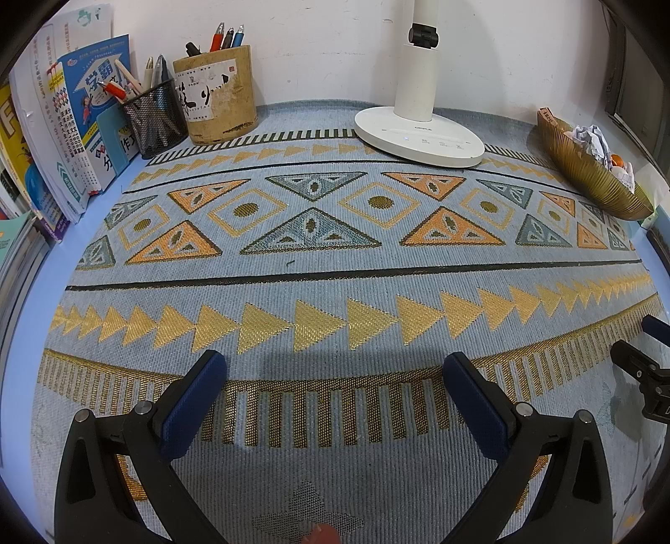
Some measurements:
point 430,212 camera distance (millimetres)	171
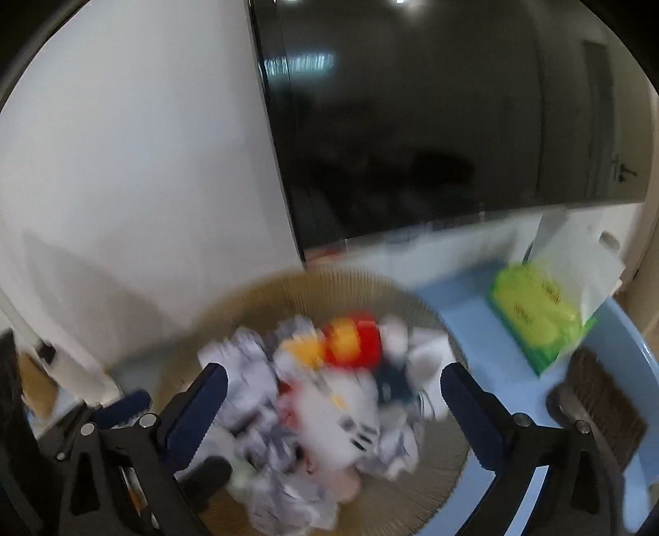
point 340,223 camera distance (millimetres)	184
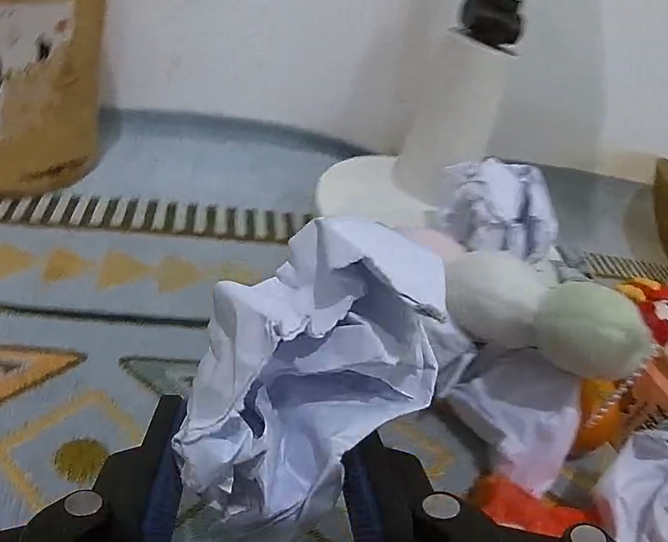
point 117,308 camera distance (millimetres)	209
